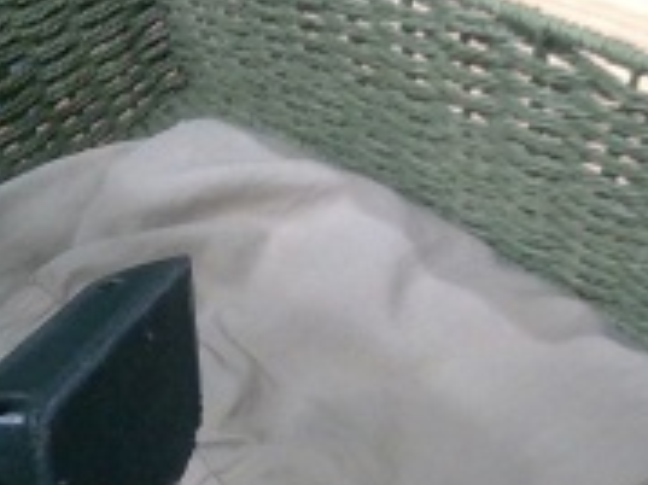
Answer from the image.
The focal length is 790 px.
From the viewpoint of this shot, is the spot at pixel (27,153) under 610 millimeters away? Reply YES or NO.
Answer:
YES
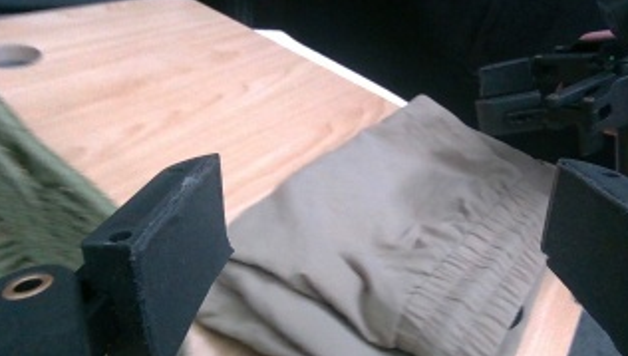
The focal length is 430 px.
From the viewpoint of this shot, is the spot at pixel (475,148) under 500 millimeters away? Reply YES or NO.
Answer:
YES
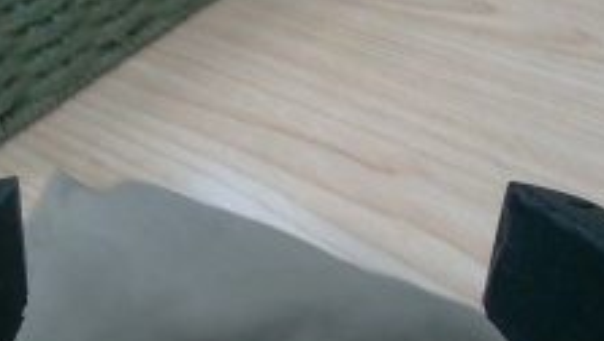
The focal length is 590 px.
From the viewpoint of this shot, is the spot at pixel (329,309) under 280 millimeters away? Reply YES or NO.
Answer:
YES
